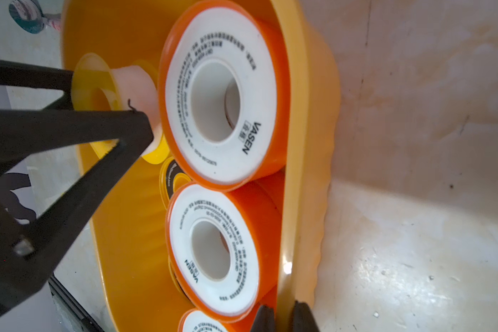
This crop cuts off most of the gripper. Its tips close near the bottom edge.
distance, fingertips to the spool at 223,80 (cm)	10.2
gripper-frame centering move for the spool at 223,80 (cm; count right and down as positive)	(-3.0, -7.7)
